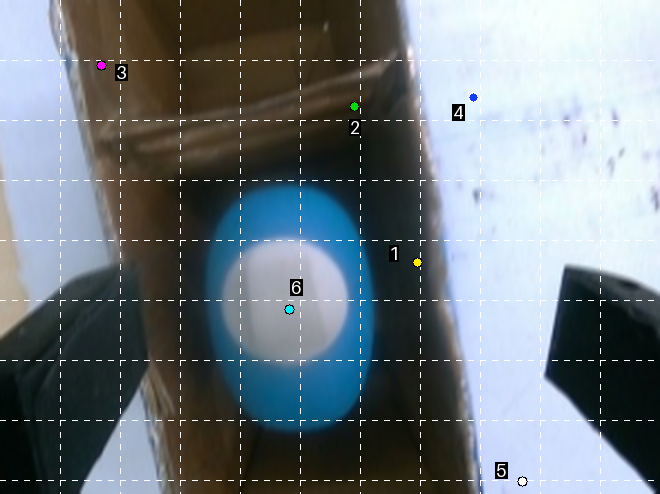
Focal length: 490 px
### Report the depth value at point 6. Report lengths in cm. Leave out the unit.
12.1

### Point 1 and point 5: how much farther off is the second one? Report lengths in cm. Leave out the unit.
15.6

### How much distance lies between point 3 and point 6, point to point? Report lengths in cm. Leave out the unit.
11.4

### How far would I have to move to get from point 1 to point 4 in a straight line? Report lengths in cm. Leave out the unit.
19.3

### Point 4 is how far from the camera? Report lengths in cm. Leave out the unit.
32.3

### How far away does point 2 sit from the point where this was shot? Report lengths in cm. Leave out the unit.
18.4

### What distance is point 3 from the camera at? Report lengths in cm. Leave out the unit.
16.5

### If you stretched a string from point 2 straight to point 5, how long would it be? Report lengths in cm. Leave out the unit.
28.0

